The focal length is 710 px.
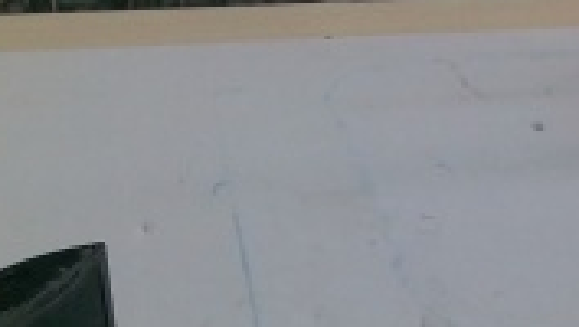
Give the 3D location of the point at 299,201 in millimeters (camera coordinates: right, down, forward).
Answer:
(5, 15, 276)

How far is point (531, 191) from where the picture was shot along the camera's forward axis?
28.3 cm

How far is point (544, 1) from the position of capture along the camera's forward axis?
47.3 centimetres

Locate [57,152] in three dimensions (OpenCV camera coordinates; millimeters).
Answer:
(-91, -4, 298)

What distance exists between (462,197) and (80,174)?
0.150m

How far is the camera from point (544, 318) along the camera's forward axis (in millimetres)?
228

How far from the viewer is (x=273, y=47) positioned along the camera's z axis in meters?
0.373

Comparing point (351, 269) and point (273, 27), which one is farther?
point (273, 27)

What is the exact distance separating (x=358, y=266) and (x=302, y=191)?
0.046m

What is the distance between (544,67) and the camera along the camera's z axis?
0.366 m

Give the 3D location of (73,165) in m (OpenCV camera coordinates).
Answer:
(-0.083, 0.001, 0.292)

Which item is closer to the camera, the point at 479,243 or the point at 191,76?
the point at 479,243

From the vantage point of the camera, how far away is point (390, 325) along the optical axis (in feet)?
0.744

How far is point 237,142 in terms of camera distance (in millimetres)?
306

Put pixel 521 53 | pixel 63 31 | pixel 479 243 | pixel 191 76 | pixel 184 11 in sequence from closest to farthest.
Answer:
1. pixel 479 243
2. pixel 191 76
3. pixel 521 53
4. pixel 63 31
5. pixel 184 11

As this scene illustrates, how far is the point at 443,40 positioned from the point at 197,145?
156 mm

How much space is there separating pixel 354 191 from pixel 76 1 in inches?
52.10

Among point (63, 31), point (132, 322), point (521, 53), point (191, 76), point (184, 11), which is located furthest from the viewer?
point (184, 11)

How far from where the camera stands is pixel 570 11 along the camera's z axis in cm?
46.1

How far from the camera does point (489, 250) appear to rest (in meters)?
0.255

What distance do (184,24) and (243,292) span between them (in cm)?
23.0

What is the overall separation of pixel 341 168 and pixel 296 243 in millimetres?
49

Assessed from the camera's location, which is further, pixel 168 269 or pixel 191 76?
pixel 191 76
